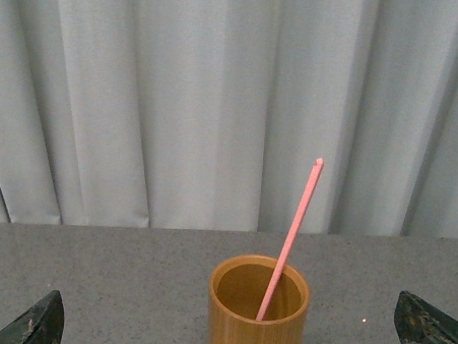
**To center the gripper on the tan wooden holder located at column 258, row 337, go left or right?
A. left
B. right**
B. right

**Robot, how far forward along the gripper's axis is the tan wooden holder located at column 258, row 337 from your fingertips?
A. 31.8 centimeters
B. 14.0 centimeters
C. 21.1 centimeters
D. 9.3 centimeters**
B. 14.0 centimeters

